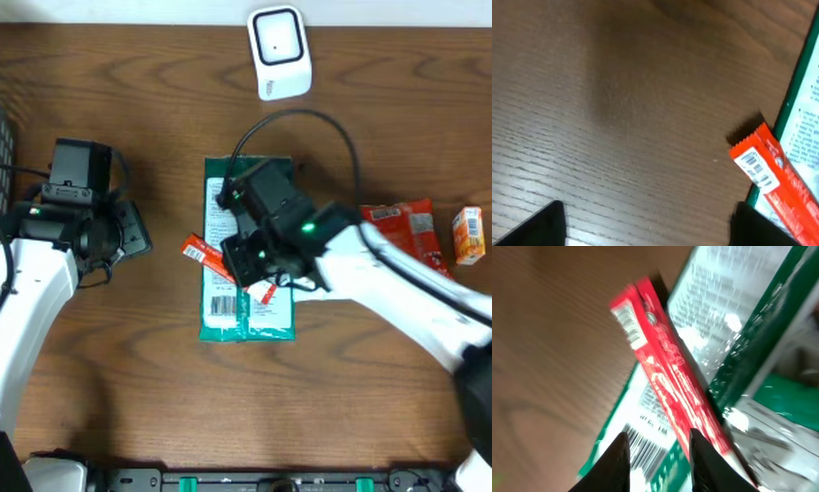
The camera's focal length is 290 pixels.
Question: How far is the stick at x=785, y=190 from where the fingertips are, in millimeters? A rough figure will do.
Answer: 142 millimeters

